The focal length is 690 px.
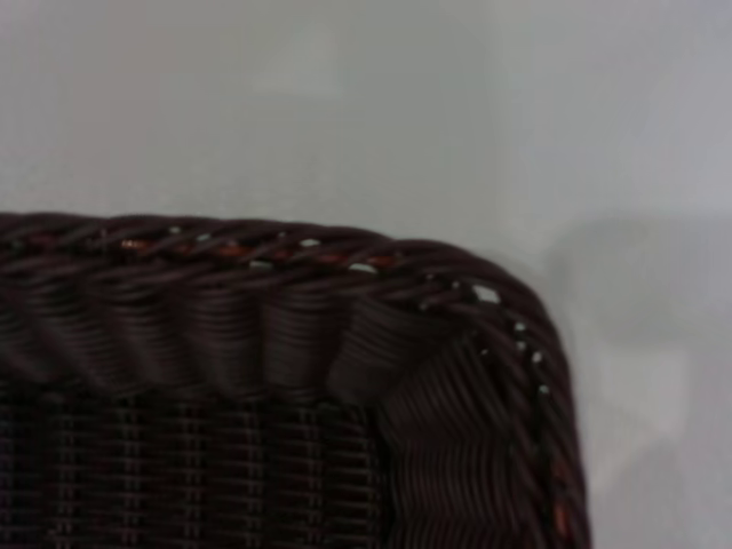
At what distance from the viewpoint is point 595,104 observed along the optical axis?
0.30m

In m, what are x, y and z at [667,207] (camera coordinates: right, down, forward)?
(0.126, -0.029, 0.299)

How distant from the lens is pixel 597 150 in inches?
11.83

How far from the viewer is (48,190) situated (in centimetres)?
28.8

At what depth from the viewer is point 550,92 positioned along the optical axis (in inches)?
11.90

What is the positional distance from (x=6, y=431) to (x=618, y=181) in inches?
10.68

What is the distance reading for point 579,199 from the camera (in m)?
0.30

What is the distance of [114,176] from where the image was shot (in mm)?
290

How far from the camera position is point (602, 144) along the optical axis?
30.1cm

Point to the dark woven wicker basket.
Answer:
[287, 379]

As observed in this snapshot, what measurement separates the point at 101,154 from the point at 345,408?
147 mm

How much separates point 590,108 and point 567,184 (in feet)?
0.12

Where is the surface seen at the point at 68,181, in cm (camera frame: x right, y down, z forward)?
(-12.6, -3.9, 28.9)

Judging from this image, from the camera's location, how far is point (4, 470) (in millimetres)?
274
